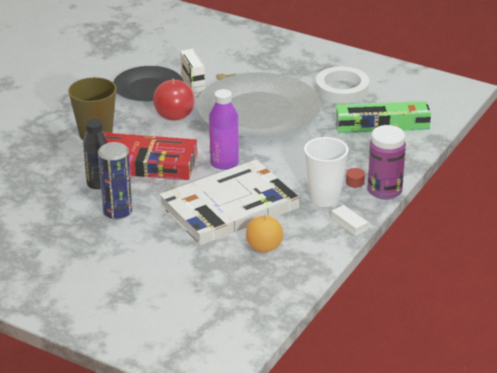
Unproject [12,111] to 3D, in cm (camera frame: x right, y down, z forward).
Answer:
(-47.0, -14.9, 270.0)

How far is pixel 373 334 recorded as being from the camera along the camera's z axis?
347.4 centimetres

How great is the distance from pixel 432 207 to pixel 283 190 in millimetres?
1578

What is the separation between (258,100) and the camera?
8.929ft

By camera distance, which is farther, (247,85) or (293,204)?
(247,85)

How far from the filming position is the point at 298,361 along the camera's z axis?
3.391m

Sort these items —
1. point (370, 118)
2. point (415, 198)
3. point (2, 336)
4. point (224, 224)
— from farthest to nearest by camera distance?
point (415, 198) → point (2, 336) → point (370, 118) → point (224, 224)

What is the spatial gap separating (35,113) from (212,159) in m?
0.406

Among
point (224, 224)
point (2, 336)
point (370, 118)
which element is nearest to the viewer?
point (224, 224)

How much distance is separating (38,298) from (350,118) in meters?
0.736

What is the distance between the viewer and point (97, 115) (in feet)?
8.391

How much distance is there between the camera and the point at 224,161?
8.250 feet

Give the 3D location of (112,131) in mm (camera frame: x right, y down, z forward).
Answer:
(-264, -107, 2637)

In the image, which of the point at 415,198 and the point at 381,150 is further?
the point at 415,198

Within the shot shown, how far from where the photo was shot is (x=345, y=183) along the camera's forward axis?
248.4 cm

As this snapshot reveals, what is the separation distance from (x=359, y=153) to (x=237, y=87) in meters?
0.328

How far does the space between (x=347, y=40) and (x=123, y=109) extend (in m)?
2.172

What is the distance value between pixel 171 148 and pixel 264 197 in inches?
8.88

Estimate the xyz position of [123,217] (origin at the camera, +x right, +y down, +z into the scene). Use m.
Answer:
(-0.222, 0.054, 2.393)

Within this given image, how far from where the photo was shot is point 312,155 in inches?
95.40

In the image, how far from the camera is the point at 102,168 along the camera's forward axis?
2.341 metres

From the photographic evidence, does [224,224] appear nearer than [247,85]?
Yes

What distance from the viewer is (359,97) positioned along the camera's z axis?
272.2cm
